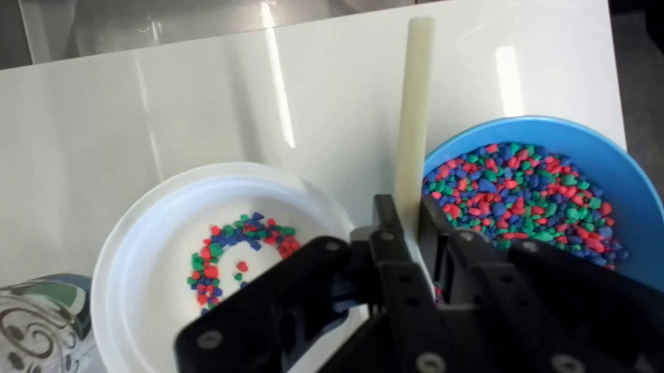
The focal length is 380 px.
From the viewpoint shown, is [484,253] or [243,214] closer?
[484,253]

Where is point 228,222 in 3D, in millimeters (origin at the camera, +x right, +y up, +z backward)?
(-73, -24, -261)

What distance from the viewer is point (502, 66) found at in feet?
0.901

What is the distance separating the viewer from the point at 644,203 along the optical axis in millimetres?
224

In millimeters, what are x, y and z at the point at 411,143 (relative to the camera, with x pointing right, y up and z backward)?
(31, 18, -151)

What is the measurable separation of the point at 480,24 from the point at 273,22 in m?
0.242

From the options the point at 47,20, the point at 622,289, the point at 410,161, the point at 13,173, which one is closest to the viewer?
the point at 622,289

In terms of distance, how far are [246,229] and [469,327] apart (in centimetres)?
19.5

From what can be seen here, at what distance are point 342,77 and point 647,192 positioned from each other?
0.197 metres

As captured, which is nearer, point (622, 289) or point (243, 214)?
point (622, 289)

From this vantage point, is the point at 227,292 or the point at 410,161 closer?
the point at 410,161

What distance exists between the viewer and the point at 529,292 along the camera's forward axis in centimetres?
9.3

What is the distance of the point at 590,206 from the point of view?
0.240 meters

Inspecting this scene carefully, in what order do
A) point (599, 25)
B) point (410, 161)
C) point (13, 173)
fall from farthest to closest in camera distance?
point (599, 25) → point (13, 173) → point (410, 161)

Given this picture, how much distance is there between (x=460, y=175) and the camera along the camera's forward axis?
0.769ft

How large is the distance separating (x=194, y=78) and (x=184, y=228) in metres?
0.102

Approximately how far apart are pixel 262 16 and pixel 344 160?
0.249 m

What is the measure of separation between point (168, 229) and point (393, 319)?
200 millimetres

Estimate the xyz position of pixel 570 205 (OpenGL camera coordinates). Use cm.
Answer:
(14.8, -1.1, -24.0)

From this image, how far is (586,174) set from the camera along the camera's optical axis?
0.781 ft

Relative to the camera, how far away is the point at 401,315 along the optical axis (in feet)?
0.273

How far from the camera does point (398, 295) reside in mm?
91

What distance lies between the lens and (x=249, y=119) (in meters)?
0.261
